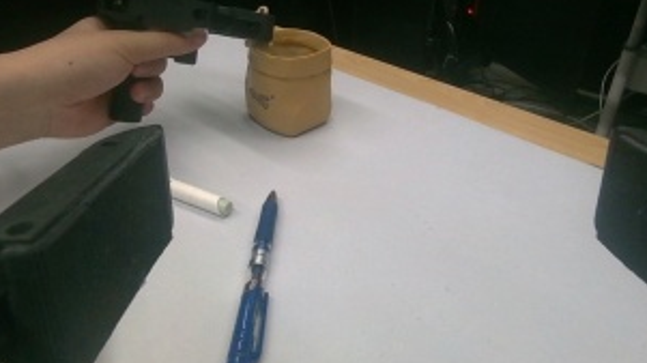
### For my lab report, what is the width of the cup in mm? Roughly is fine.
75 mm or so.

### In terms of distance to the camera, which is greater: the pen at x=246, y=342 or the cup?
Farther: the cup

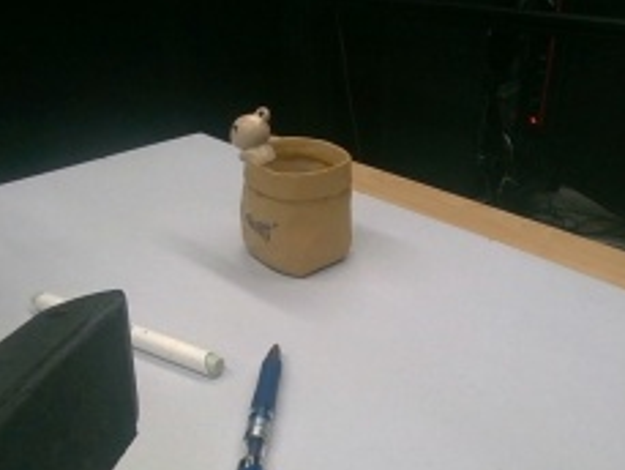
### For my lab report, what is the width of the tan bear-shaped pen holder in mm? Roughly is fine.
73 mm or so.

